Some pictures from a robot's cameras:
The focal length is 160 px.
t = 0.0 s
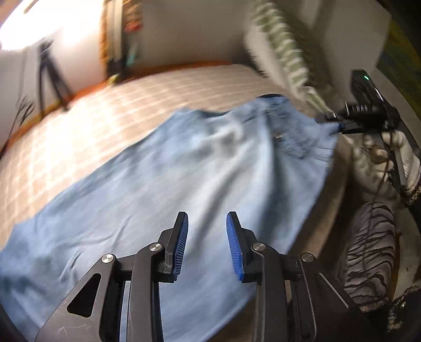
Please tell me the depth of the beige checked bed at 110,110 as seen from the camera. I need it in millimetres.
~256 millimetres
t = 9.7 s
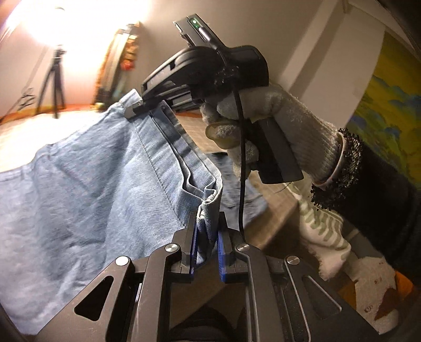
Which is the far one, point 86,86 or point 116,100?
Point 116,100
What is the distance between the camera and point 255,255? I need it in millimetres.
~69 millimetres
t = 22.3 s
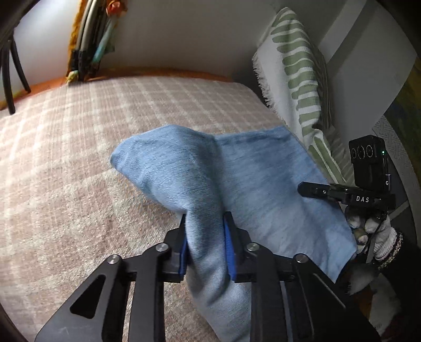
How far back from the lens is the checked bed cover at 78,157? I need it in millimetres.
~139 millimetres
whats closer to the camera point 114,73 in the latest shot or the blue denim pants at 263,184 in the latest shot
The blue denim pants at 263,184 in the latest shot
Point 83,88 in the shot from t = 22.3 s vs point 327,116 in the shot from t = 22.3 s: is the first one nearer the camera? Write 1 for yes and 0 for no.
1
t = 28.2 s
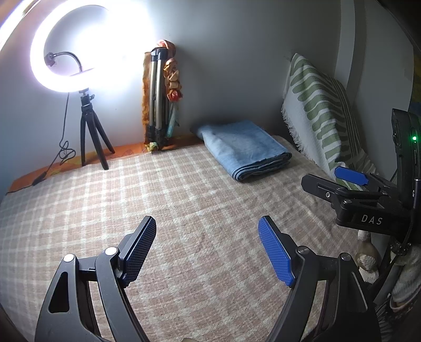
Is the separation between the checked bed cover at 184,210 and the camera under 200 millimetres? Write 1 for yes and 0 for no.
0
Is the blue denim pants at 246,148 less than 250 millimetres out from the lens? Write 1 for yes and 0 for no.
0
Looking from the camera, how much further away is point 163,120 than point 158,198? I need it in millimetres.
~77 millimetres
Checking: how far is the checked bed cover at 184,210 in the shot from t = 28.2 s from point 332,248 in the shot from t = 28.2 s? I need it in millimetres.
~336 millimetres
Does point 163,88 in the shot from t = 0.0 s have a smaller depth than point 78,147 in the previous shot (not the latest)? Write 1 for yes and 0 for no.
0
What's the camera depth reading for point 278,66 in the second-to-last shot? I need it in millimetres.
~444 millimetres
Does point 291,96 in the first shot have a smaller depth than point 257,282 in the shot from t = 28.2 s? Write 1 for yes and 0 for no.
0
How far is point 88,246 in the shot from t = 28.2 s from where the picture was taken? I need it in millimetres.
~210 millimetres
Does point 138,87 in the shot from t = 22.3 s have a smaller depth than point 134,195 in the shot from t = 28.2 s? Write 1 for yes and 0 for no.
1
